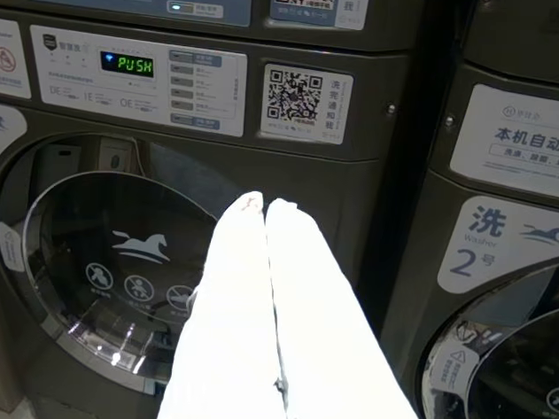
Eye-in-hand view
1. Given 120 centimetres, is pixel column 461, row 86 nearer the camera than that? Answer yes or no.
yes
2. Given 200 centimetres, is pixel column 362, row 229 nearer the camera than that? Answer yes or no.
yes
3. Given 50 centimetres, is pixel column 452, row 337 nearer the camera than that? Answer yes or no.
no
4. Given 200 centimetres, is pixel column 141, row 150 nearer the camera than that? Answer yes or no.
yes
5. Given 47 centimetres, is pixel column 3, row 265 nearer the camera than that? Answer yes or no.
no
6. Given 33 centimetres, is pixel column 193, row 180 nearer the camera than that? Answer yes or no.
no
